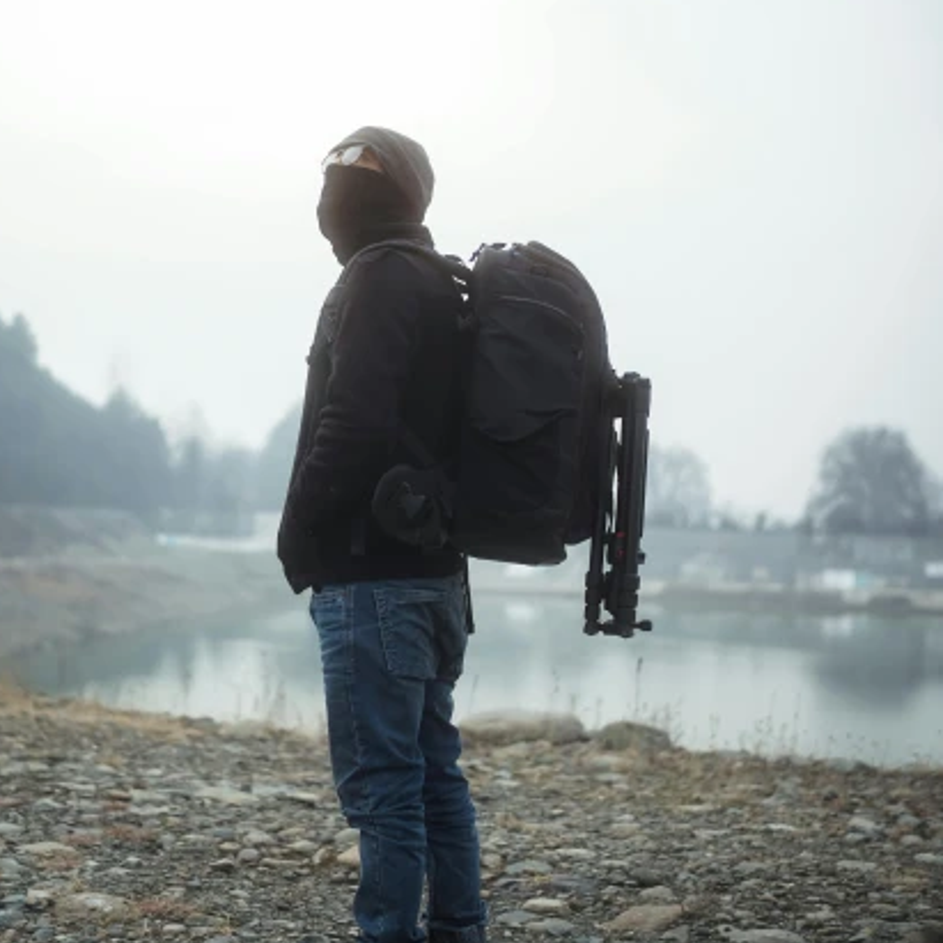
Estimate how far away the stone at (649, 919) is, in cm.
432.4
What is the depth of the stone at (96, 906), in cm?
427.5
